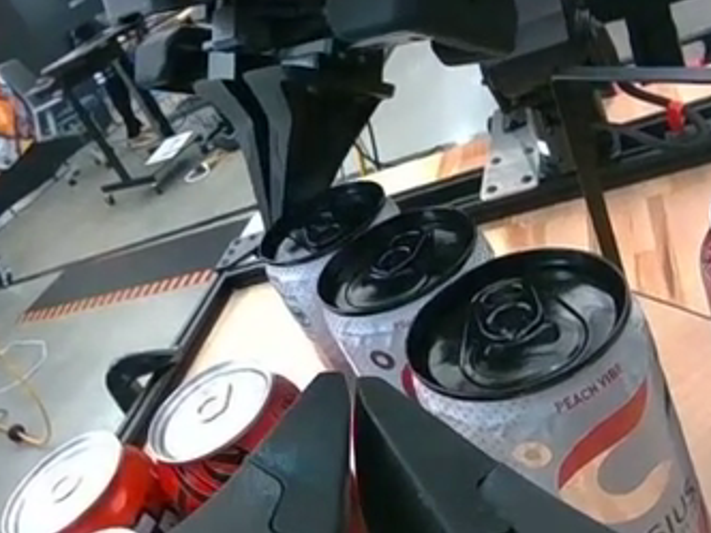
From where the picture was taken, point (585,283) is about 0.175 meters away.
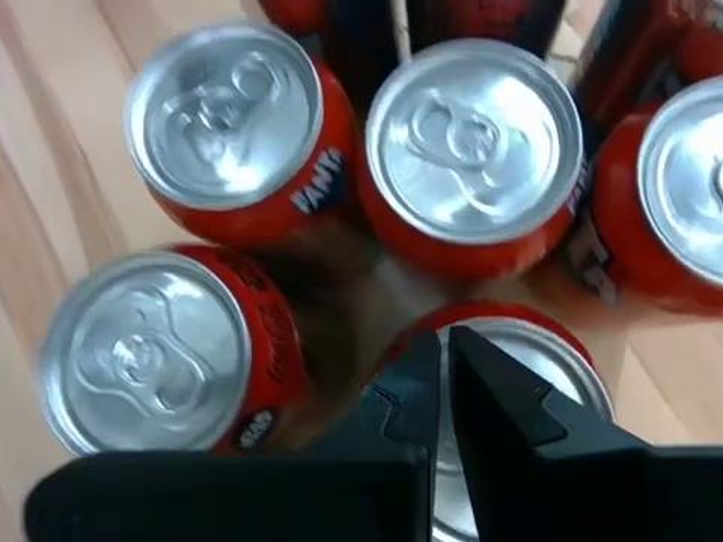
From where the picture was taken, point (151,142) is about 0.135 meters away.
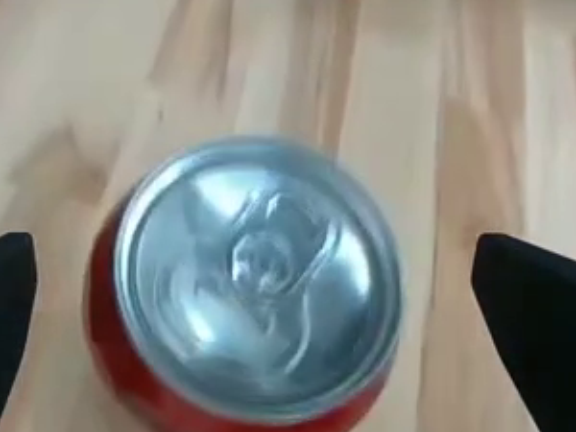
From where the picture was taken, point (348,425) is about 0.114 meters away.
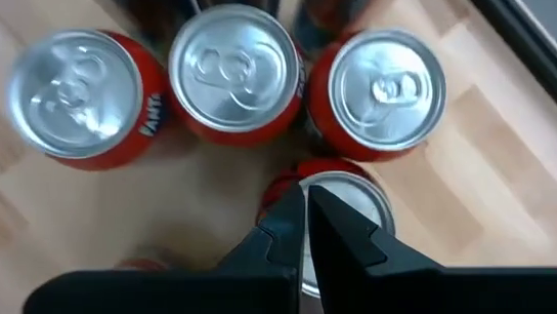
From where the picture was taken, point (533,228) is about 0.325 meters away.
